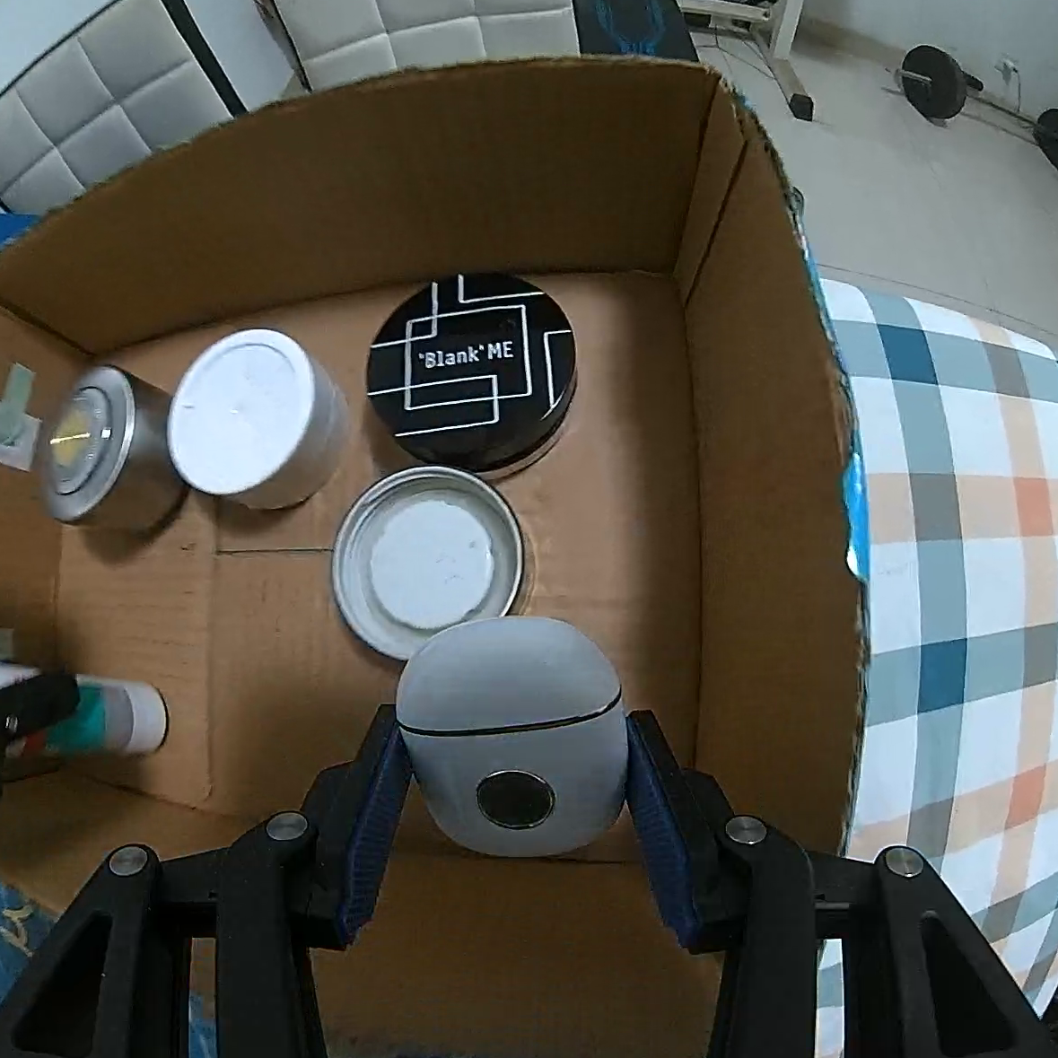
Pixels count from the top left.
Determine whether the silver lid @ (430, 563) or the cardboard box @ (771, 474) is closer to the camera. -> The cardboard box is nearer.
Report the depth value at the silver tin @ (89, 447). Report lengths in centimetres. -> Roughly 16.6 cm from the viewpoint.
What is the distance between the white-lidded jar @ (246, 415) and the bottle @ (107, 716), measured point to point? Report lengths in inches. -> It comes to 5.1 in.
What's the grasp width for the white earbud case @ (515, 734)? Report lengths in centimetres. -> 3.9 cm, roughly.
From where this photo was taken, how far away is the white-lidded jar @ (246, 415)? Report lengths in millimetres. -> Roughly 177 mm.
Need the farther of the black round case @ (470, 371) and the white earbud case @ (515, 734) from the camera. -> That's the black round case.
